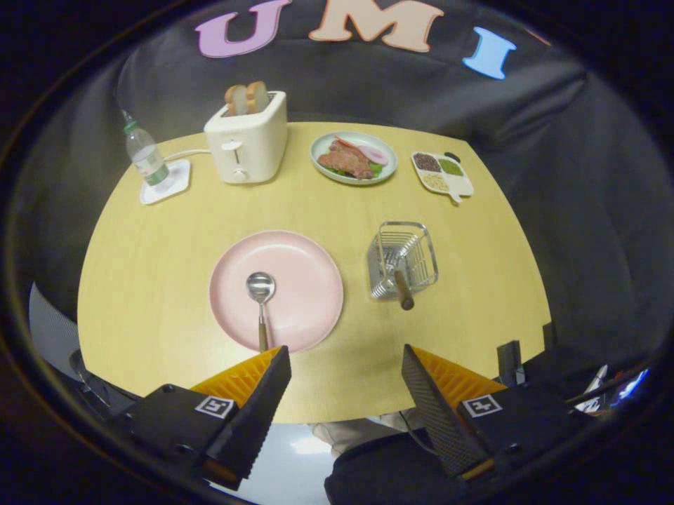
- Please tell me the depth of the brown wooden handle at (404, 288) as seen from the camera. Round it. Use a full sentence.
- The z-distance from the camera to the brown wooden handle at (404, 288) is 25 centimeters.
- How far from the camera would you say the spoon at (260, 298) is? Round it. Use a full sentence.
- The photo places the spoon at (260, 298) at a depth of 33 centimeters.
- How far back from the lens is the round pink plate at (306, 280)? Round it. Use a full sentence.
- The camera's distance to the round pink plate at (306, 280) comes out to 36 centimeters.
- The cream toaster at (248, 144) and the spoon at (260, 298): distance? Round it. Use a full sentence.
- The Euclidean distance from the cream toaster at (248, 144) to the spoon at (260, 298) measures 29 centimeters.
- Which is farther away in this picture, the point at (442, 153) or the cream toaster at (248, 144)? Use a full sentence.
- Between the point at (442, 153) and the cream toaster at (248, 144), the one lying at greater depth is the point at (442, 153).
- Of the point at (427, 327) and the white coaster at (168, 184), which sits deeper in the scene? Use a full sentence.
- Between the point at (427, 327) and the white coaster at (168, 184), the more distant from the lens is the white coaster at (168, 184).
